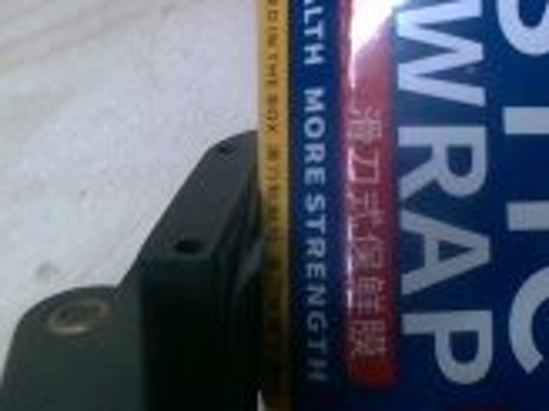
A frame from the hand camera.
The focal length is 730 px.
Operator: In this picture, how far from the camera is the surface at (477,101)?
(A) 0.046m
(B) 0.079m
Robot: B
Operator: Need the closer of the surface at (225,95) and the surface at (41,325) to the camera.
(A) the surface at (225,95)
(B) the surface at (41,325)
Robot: B
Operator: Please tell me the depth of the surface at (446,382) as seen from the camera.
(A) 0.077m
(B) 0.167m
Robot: A
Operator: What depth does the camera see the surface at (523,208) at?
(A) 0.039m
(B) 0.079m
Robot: B
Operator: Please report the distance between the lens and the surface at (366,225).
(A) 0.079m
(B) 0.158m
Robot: A
